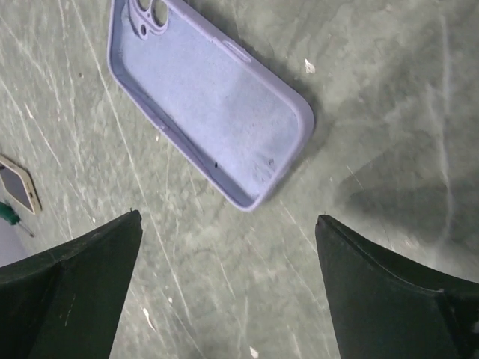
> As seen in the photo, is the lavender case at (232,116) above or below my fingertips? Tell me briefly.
The lavender case at (232,116) appears above the fingertips in the photo.
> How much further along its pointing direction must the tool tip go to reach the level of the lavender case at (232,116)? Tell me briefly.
Close to 0.06m.
